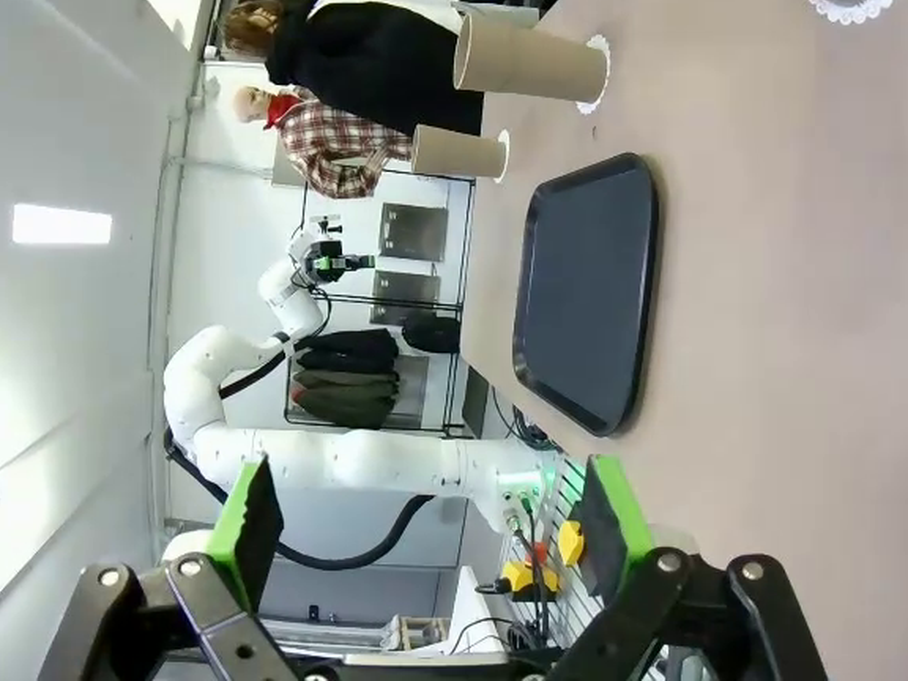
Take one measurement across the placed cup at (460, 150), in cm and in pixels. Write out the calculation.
True span ≈ 6.9 cm
Edges: (458, 173), (462, 134)
Span in pixels = √((462 − 458)² + (173 − 134)²) = 39 px
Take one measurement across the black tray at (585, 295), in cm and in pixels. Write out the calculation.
True span ≈ 26.3 cm
Edges: (570, 415), (600, 163)
Span in pixels = √((600 − 570)² + (415 − 163)²) = 254 px
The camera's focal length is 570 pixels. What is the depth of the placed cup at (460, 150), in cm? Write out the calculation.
Distance = focal length × true span / span in pixels = 570 × 6.9 / 39 = 100.8 cm
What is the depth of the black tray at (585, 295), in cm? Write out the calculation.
Distance = focal length × true span / span in pixels = 570 × 26.3 / 254 = 59.0 cm
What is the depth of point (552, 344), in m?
0.68
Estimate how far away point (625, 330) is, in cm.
49.8
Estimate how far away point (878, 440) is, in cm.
21.0
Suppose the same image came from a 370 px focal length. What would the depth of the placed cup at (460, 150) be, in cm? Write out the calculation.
Distance = focal length × true span / span in pixels = 370 × 6.9 / 39 = 65.5 cm
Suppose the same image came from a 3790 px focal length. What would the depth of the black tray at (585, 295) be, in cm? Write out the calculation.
Distance = focal length × true span / span in pixels = 3790 × 26.3 / 254 = 392.4 cm
